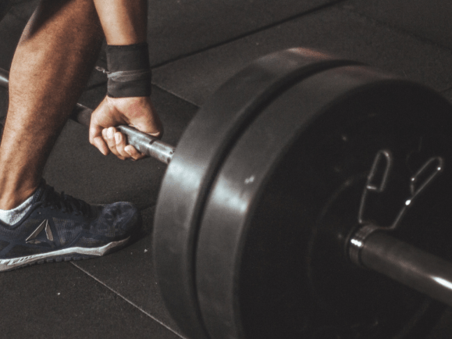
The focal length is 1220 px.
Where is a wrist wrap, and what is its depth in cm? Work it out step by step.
Location: (129, 71)
Edge pixels: (127, 45), (130, 95)
Apparent size = sqrt((130 - 127)**2 + (95 - 45)**2) = 50 px
Actual size ~ 7.7 cm
Distance = focal length * actual size / apparent size = 1220 * 7.7 / 50 = 187.9 cm
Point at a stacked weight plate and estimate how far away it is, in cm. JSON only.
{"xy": [307, 219], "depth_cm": 158.6}
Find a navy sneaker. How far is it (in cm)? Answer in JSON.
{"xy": [51, 233], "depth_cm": 212.6}
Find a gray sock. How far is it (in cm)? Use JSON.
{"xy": [9, 212], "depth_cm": 209.7}
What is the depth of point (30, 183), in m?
2.088
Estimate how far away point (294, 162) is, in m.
1.549
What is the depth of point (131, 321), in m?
2.006
